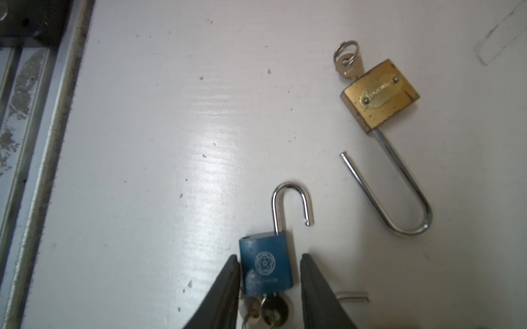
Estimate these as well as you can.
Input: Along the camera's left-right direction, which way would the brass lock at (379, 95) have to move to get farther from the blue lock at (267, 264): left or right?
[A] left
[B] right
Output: [B]
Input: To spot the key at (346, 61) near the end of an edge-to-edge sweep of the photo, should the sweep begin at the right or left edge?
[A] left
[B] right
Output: [A]
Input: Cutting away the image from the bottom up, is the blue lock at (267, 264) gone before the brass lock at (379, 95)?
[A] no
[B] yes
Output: [B]
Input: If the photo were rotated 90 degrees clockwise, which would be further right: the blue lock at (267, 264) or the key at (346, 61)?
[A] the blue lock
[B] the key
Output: [B]
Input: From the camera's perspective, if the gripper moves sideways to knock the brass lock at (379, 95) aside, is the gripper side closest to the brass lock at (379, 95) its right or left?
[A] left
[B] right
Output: [B]
